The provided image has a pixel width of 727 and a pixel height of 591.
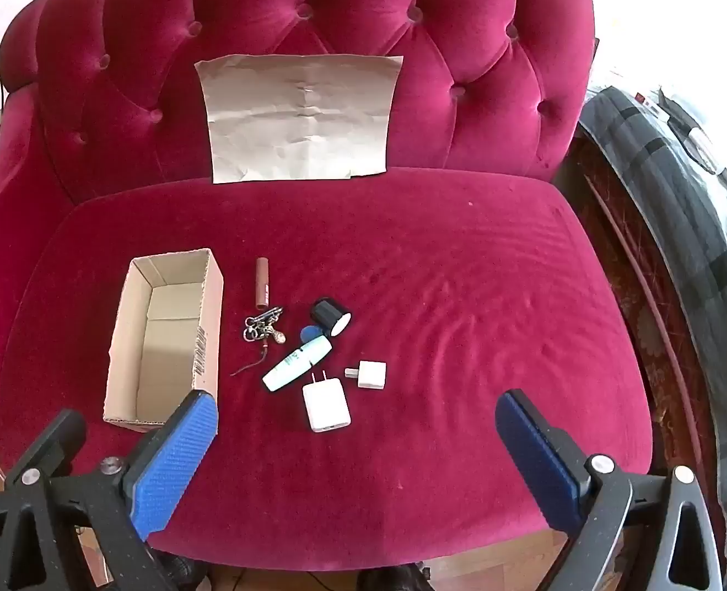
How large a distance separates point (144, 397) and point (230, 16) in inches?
22.35

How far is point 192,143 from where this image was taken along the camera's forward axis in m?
0.50

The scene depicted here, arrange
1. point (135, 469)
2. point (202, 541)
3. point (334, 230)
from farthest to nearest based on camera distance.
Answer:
point (334, 230) → point (202, 541) → point (135, 469)

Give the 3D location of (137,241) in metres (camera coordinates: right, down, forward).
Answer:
(-0.371, -0.088, 0.462)

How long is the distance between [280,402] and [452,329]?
22.9 centimetres

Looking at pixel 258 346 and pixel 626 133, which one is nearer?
pixel 258 346

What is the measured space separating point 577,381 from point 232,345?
0.46 metres

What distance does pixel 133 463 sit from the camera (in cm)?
6.4

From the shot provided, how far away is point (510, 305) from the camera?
44.5 cm

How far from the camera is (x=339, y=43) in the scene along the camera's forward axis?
41.8 centimetres

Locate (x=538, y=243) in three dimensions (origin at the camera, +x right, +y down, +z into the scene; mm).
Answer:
(289, -86, 504)

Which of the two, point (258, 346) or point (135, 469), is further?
point (258, 346)

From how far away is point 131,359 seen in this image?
339 millimetres

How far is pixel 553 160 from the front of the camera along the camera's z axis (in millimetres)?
591

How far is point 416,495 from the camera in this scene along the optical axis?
0.32 meters

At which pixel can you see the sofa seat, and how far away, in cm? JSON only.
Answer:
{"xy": [420, 254], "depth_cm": 47.5}

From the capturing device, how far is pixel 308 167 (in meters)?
0.54

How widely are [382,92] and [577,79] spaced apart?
39.2cm
